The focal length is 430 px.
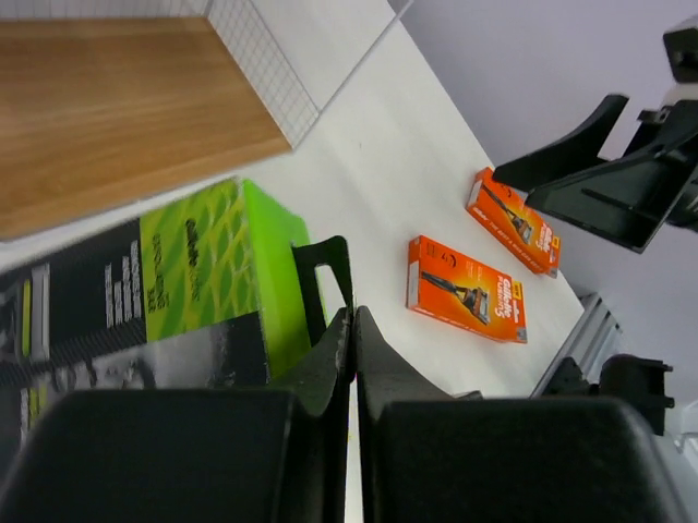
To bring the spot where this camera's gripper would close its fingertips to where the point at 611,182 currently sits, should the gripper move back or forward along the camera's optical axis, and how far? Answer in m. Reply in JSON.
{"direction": "forward", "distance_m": 0.124}

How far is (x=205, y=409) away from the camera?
0.03m

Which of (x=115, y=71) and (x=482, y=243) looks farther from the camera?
(x=482, y=243)

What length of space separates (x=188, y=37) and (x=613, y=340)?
0.84m

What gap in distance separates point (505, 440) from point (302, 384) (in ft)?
0.18

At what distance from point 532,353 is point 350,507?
374 millimetres

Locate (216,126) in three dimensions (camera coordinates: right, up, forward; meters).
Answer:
(-0.147, 0.144, 0.449)

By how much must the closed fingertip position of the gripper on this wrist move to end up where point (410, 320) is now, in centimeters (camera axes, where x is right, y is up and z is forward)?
(6.9, -5.2, 37.0)

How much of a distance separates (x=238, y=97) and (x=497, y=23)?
1.675ft

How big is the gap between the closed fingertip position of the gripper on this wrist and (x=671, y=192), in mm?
242

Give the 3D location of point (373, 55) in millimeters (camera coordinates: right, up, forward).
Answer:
(29, 339, 691)

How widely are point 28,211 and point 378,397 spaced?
36.1cm

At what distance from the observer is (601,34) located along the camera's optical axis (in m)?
0.65

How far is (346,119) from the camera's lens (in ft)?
1.94

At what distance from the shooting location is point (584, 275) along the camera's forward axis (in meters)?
0.82

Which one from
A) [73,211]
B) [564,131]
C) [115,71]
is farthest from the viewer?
[564,131]

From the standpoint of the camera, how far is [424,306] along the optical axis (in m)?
0.51

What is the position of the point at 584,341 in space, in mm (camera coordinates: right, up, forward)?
(392, -135, 727)

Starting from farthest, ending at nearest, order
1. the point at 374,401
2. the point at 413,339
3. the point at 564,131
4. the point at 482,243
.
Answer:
the point at 564,131 → the point at 482,243 → the point at 413,339 → the point at 374,401

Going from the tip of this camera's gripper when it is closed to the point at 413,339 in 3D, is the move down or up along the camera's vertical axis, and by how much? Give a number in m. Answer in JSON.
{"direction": "down", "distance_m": 0.073}

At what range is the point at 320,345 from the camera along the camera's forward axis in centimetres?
10.6

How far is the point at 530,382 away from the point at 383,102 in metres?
0.47

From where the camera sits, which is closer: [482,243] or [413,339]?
[413,339]

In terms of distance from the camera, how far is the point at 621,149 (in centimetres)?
69.3

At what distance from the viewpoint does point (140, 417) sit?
0.03 metres

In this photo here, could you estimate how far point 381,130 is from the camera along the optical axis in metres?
0.63

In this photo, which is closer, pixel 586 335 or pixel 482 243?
pixel 482 243
